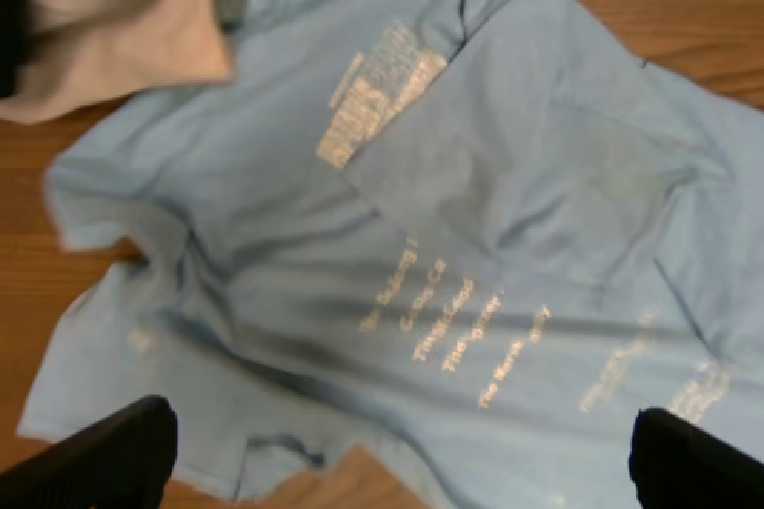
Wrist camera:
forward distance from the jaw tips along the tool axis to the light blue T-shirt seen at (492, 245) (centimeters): 20.7
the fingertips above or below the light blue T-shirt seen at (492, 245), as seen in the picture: below
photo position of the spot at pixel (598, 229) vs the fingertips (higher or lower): higher
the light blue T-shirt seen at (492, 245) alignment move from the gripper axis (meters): 0.052 to the right, 0.061 down
